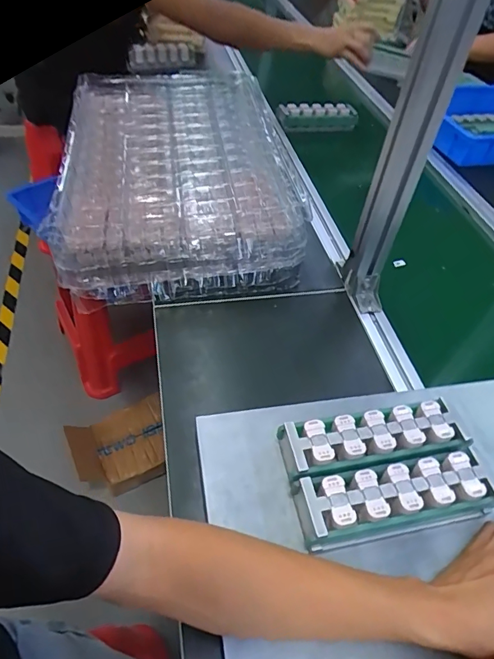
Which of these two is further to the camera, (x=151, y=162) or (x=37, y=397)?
(x=37, y=397)

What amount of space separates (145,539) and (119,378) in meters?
1.040

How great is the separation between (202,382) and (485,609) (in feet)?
1.198

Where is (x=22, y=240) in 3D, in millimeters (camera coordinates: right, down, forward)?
(-931, -369, 1813)

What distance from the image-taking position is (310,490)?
1.339 feet

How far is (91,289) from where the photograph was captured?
632 mm

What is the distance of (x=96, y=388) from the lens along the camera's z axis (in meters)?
1.366

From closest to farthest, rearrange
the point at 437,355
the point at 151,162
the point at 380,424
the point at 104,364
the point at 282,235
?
the point at 380,424 < the point at 282,235 < the point at 151,162 < the point at 437,355 < the point at 104,364

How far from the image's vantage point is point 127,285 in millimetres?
639

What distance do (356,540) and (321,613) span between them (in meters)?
0.085

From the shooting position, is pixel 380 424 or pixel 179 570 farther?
pixel 380 424

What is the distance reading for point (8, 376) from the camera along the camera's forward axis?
5.419 feet

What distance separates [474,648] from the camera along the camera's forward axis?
334 millimetres

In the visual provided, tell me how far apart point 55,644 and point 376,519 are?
40.4cm

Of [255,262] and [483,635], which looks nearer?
[483,635]

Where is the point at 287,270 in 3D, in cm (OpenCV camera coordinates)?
(6.2, -9.0, 66.9)

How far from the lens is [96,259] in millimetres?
615

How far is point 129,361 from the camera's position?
1.308 meters

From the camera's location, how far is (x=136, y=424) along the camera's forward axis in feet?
3.926

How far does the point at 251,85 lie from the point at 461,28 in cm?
68.1

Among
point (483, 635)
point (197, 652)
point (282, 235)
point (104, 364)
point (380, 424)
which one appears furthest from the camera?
point (104, 364)

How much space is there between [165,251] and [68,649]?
49.9cm

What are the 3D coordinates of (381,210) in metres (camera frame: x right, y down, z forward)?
(0.182, -0.160, 0.590)
